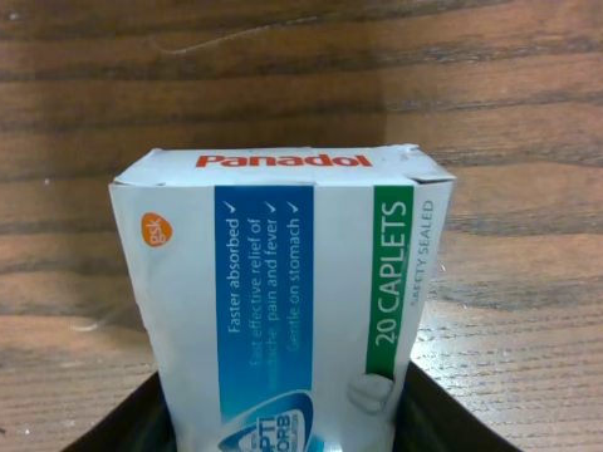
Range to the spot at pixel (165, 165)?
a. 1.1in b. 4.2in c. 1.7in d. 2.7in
d. 2.7in
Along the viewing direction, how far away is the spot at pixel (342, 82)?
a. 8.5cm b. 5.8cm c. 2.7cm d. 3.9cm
a. 8.5cm
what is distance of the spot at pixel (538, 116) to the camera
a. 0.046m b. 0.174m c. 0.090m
c. 0.090m
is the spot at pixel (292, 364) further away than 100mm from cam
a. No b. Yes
a. No
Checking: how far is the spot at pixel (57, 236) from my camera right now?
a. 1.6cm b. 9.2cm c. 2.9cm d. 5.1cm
b. 9.2cm
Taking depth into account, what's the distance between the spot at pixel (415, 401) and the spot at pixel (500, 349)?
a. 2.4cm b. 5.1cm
b. 5.1cm
